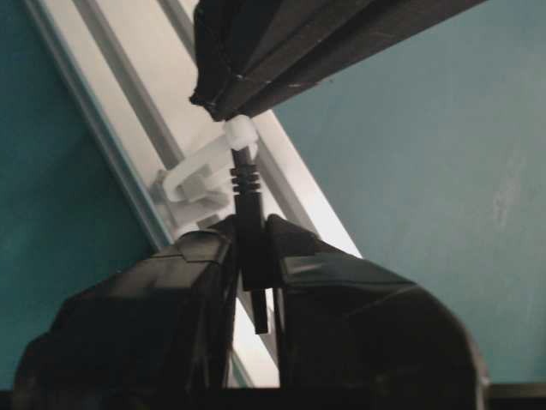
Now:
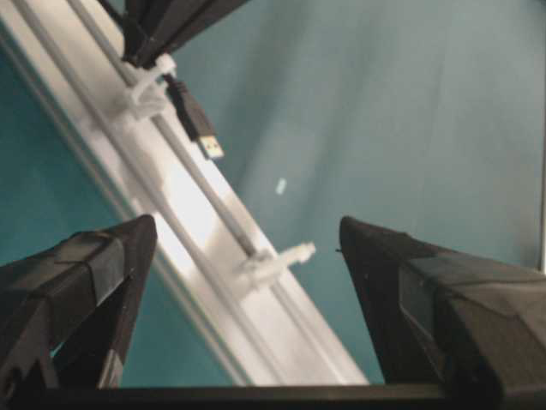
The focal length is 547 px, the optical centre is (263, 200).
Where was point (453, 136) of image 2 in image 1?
out of view
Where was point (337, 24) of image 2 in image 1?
out of view
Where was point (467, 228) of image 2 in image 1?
out of view
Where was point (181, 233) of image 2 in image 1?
out of view
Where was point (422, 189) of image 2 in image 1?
out of view
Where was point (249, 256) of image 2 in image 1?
out of view
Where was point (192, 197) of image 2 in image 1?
out of view
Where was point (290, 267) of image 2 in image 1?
out of view
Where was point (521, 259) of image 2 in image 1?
out of view
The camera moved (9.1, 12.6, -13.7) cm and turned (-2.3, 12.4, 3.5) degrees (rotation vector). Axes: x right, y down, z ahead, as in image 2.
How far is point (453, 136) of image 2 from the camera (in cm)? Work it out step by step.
In image 1: out of view, so can't triangulate
Depth ≈ 48.0 cm
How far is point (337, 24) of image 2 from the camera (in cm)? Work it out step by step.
In image 1: out of view, so can't triangulate
Depth ≈ 46.0 cm
